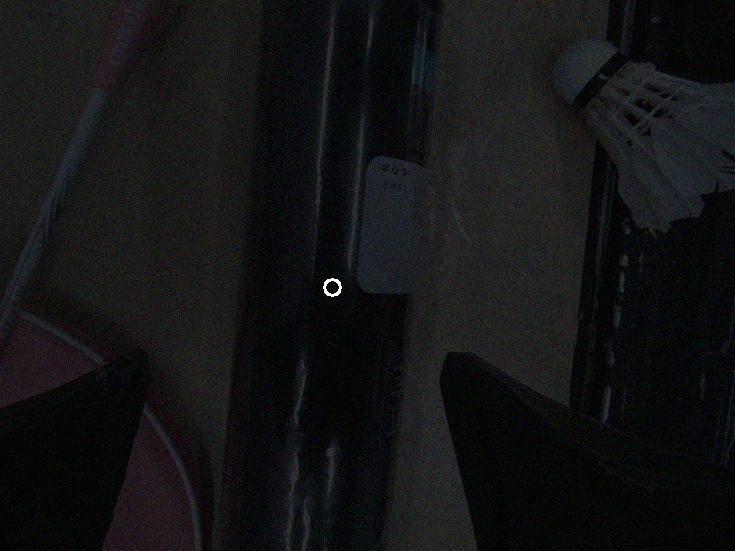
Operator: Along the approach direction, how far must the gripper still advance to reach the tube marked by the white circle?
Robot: Roughly 1.1 in.
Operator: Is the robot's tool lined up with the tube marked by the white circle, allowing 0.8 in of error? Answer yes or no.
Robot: Yes.
